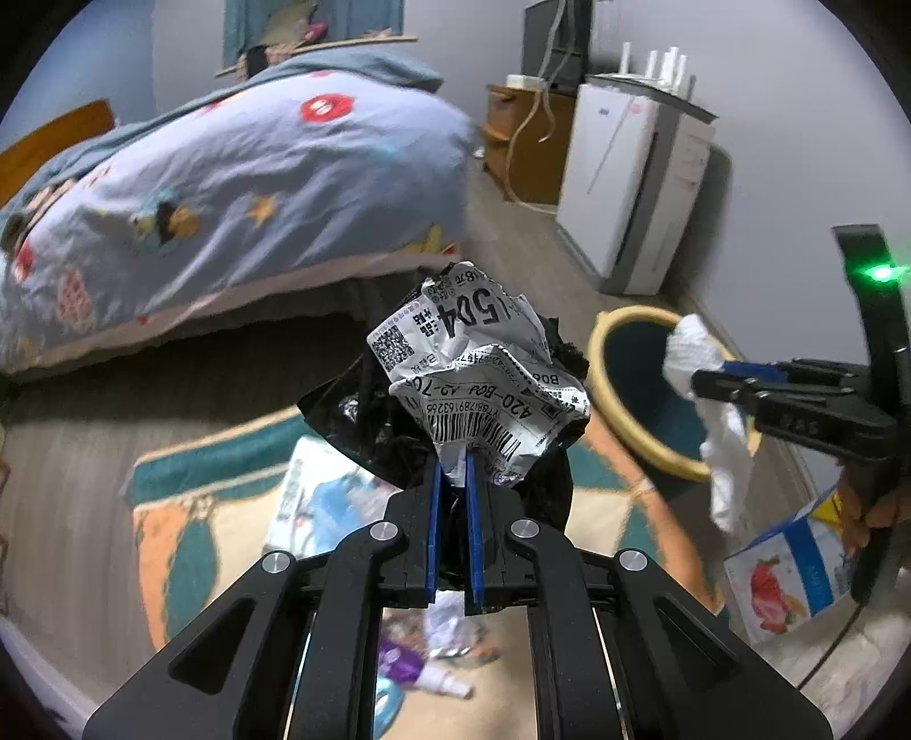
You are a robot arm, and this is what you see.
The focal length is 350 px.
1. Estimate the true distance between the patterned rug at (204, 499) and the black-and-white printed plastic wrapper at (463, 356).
about 31.8 cm
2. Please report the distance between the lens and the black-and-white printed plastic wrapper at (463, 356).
about 11.2 cm
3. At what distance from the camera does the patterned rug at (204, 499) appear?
about 26.3 cm
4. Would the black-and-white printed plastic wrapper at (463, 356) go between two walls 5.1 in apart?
yes
